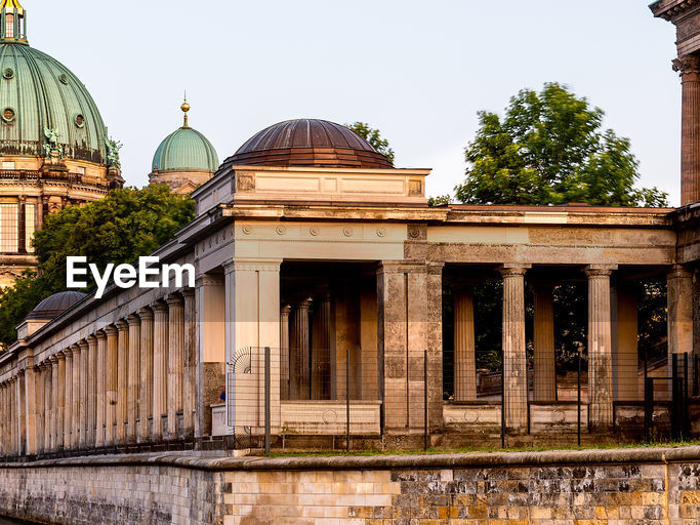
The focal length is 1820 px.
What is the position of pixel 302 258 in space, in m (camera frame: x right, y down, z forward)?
(-1.09, -0.08, 42.21)

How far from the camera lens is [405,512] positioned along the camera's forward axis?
33.9 meters

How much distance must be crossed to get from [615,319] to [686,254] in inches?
171

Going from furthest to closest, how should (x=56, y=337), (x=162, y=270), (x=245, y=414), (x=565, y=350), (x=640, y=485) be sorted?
(x=56, y=337) → (x=565, y=350) → (x=162, y=270) → (x=245, y=414) → (x=640, y=485)

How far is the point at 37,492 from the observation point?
6796cm

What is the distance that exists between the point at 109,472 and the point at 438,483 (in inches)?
780

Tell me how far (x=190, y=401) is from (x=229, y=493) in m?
11.7

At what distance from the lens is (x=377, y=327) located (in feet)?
149

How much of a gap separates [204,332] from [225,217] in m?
3.98

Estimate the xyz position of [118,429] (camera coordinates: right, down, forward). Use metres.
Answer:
(-7.55, 5.44, 59.01)

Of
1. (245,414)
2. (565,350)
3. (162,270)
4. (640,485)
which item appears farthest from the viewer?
(565,350)

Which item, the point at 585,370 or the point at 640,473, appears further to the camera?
the point at 585,370

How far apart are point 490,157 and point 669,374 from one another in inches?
730

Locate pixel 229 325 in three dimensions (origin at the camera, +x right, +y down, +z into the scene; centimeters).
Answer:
(-280, 146, 4202)

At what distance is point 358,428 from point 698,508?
46.0ft

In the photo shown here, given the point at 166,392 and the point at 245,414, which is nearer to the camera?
the point at 245,414

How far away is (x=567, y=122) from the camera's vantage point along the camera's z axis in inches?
2498

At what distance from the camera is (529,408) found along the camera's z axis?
147 ft

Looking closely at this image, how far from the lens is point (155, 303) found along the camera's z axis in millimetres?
51400

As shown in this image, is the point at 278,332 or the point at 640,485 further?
the point at 278,332

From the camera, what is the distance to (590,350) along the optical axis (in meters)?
46.9

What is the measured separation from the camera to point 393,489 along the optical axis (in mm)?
34038

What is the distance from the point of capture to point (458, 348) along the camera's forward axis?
167 ft
